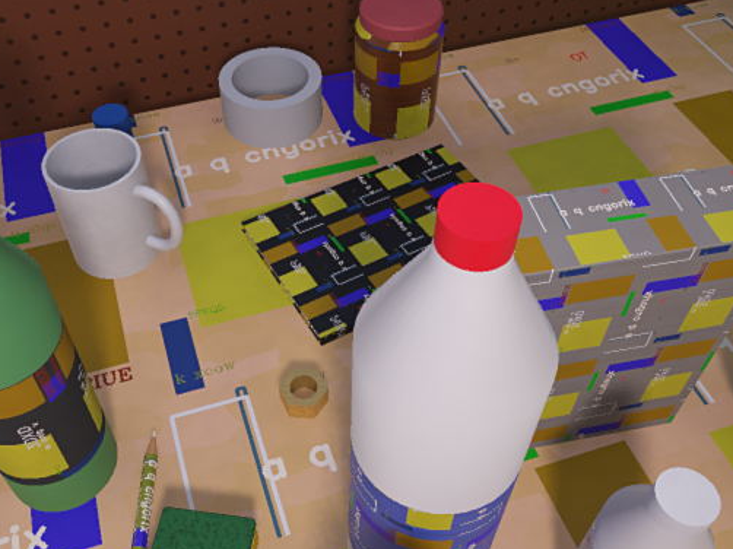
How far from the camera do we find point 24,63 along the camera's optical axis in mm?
805

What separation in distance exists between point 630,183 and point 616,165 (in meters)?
0.331

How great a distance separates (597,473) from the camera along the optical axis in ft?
1.833

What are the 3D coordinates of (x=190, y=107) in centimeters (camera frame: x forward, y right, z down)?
(81.8, -18.4, -17.5)

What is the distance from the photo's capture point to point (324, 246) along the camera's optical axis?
2.233 feet

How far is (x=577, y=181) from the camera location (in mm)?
757

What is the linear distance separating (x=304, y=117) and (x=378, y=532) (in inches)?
18.16

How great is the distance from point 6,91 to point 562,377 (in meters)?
0.650

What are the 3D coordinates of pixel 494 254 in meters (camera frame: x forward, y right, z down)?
(0.279, 0.045, -0.007)

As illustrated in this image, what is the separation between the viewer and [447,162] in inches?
29.74

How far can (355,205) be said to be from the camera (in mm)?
715

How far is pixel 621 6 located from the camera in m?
1.034

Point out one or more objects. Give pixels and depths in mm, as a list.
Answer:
- bottle (444, 406): 310 mm
- jar (397, 60): 715 mm
- pencil (143, 511): 518 mm

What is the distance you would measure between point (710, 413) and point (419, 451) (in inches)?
13.80

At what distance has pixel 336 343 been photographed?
0.625 metres
